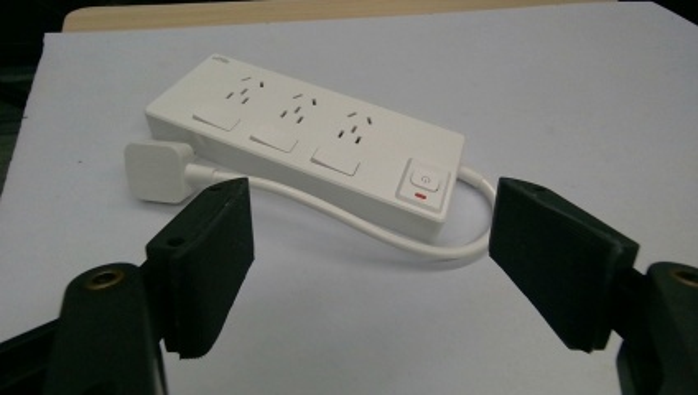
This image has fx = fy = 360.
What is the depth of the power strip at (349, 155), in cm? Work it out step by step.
Physical size ~ 21.3 cm
Endpoints: (164, 92), (451, 191)
Size in the image = sqrt((451 - 164)**2 + (191 - 92)**2) = 304 px
Depth = focal length * physical size / size in the image = 360 * 21.3 / 304 = 25.2 cm
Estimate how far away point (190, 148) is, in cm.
21.7
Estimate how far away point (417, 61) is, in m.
0.370
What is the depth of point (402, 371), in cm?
18.2
